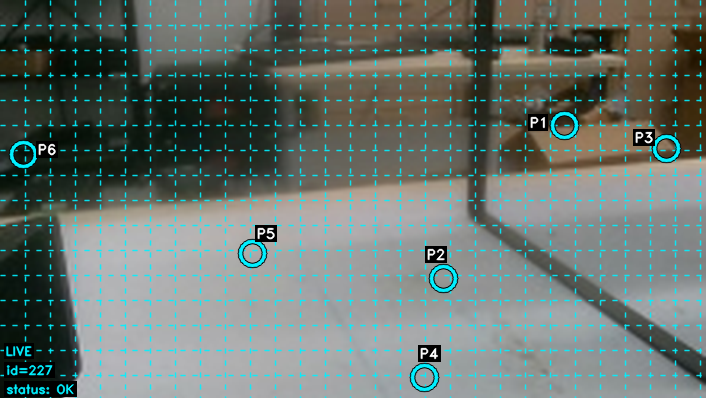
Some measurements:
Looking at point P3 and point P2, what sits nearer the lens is point P2.
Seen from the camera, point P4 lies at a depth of 25 centimeters.
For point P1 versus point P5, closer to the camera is point P5.
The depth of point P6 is 271 centimeters.
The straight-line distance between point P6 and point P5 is 266 centimeters.
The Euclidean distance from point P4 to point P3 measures 237 centimeters.
